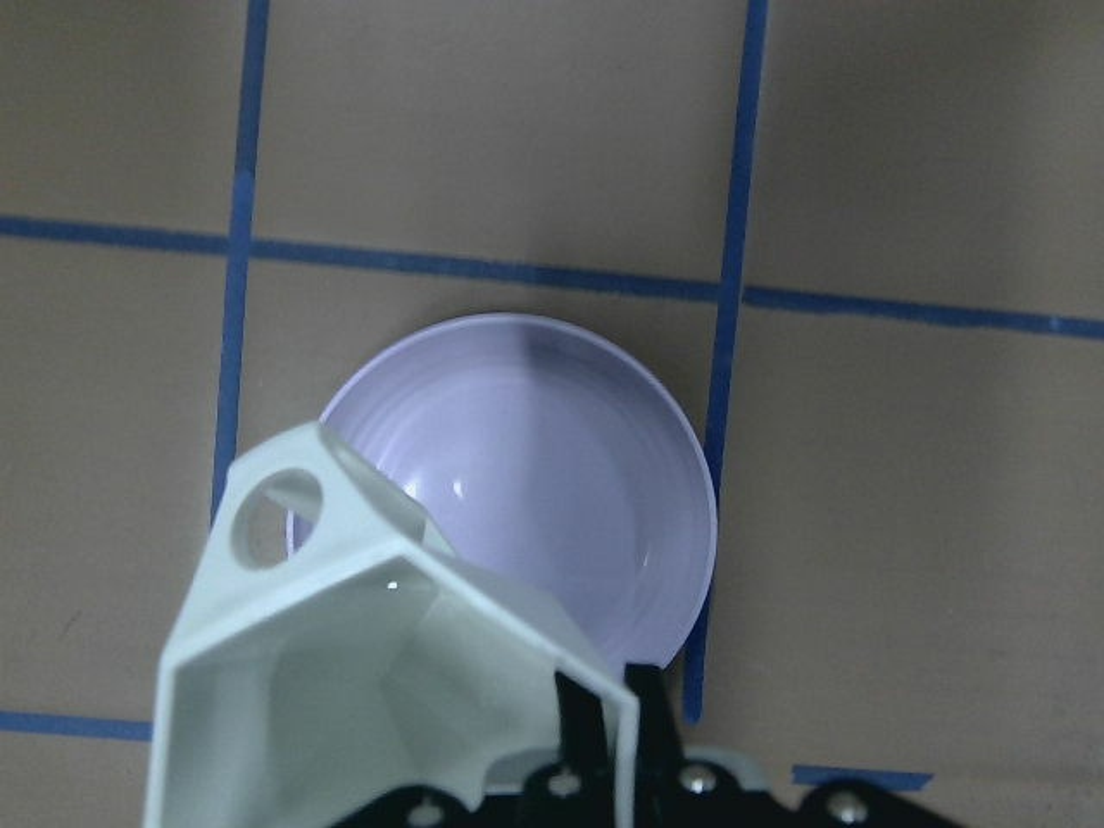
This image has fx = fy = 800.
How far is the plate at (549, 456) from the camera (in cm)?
37.1
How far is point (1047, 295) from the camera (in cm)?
40.3
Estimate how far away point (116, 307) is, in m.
0.381
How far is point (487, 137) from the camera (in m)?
0.385
